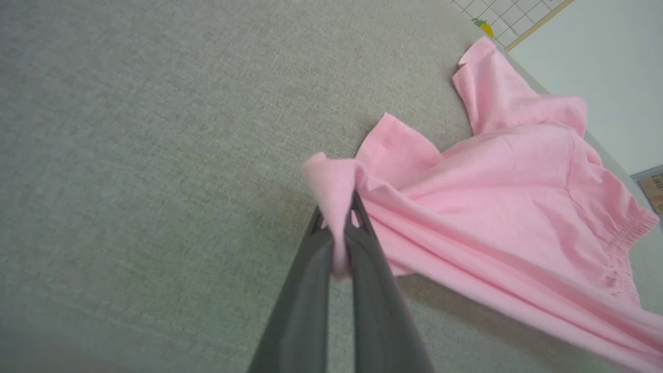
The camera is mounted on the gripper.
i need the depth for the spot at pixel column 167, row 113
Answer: 5.1 in
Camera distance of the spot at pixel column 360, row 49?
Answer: 7.8 in
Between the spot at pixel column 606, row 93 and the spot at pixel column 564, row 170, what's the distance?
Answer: 43.7 in
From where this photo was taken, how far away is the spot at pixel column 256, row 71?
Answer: 6.1 in
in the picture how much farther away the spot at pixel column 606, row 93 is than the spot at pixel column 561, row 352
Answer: 27.6 in
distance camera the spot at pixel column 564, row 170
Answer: 9.0 in
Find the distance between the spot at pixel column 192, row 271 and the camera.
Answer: 4.7 in
